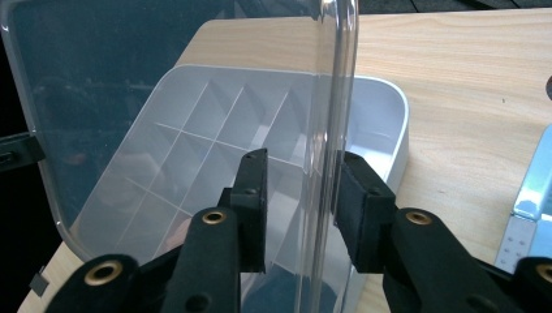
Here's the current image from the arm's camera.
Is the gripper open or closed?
The gripper is partly open, with its jaws on either side of the edge of a clear lid.
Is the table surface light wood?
Yes, it's light wood.
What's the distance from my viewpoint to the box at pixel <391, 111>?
237 mm.
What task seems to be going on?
Opening or closing a box's lid
